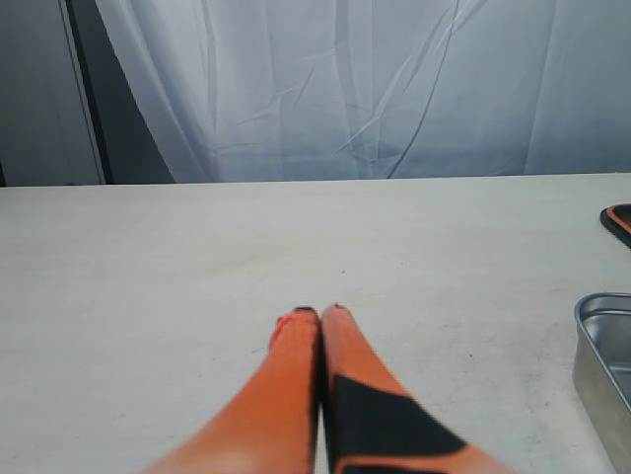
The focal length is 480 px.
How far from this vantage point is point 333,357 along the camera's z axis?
9.1 centimetres

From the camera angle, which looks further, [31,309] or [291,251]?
[291,251]

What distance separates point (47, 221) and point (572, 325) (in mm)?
585

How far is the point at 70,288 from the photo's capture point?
0.476 meters

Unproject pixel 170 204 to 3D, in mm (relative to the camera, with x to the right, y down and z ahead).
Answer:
(-189, -13, 637)

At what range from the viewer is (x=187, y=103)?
74.7cm

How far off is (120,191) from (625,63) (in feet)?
2.478

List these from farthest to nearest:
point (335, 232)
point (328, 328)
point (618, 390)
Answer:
point (335, 232) > point (618, 390) > point (328, 328)

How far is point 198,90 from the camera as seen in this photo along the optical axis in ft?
2.395

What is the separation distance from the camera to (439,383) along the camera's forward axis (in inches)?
14.37

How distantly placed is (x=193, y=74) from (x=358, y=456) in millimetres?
722

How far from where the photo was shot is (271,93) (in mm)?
730

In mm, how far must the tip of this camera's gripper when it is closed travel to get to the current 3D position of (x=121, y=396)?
294

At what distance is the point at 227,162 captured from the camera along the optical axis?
0.783m

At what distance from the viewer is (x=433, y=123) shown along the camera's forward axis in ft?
2.503

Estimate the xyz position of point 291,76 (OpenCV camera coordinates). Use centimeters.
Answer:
(-3.4, -20.5, 72.0)

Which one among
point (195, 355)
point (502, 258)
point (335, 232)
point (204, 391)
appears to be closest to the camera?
point (204, 391)

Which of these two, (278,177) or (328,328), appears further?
(278,177)

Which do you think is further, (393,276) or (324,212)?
(324,212)

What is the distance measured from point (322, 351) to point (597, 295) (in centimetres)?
32.9

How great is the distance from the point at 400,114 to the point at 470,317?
1.331 feet

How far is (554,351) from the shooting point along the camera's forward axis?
39.6cm

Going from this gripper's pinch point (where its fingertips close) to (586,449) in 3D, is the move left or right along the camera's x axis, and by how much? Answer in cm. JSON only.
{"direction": "right", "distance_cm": 17.4}

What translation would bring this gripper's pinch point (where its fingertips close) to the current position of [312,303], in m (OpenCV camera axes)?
(-0.004, 0.050, 0.331)

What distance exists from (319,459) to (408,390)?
0.095 meters

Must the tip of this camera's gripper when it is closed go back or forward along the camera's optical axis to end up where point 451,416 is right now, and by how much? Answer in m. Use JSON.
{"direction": "forward", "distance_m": 0.220}

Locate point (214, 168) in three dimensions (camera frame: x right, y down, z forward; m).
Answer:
(-0.164, -0.077, 0.799)
